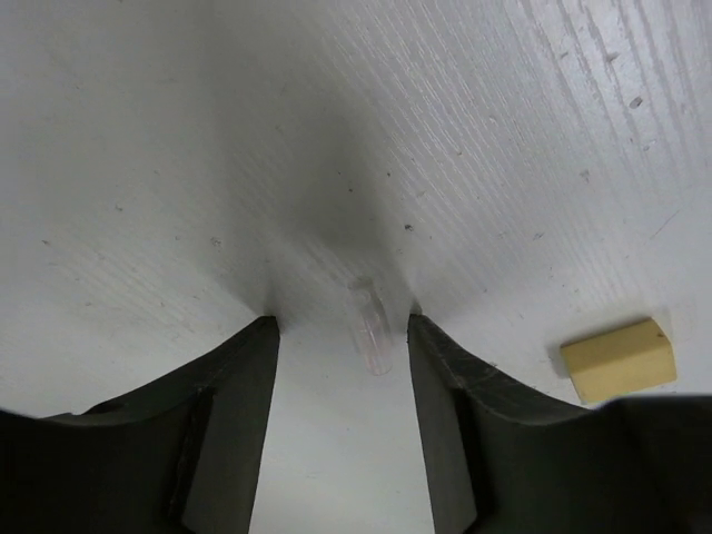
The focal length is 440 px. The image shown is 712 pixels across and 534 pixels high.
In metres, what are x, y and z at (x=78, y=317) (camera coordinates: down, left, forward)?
(0.015, 0.098, 0.150)

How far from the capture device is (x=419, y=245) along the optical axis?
0.128 metres

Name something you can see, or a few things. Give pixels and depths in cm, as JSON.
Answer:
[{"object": "yellow eraser cube", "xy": [617, 358], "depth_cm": 14.4}]

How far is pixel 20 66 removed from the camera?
0.098 meters

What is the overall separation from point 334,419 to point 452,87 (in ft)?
0.466

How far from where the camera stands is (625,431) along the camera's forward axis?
0.033 metres

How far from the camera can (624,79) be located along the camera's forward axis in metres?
0.098

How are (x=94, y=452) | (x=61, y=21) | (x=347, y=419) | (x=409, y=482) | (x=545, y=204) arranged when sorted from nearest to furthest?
1. (x=94, y=452)
2. (x=61, y=21)
3. (x=545, y=204)
4. (x=347, y=419)
5. (x=409, y=482)

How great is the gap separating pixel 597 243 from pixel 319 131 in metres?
0.086

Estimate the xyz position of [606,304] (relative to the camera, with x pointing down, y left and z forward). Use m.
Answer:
(0.010, -0.082, 0.143)

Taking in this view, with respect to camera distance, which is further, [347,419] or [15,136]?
[347,419]

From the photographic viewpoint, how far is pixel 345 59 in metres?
0.096

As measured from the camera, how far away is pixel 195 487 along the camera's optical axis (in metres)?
0.072

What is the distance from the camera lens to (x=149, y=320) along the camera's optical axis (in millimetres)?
150

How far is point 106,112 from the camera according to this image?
4.11 inches

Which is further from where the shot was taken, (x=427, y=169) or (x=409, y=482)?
(x=409, y=482)

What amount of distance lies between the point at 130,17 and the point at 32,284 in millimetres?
95

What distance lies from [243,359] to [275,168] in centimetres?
4.9
